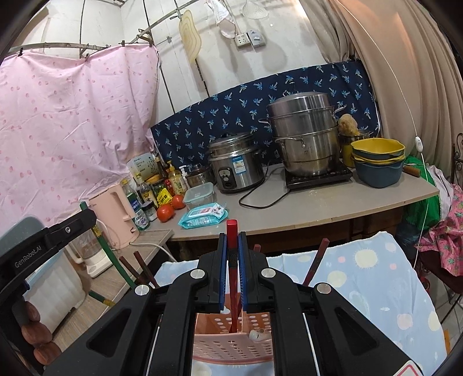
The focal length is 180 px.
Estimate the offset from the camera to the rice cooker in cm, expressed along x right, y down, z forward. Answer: (0.5, -17.1, 78.7)
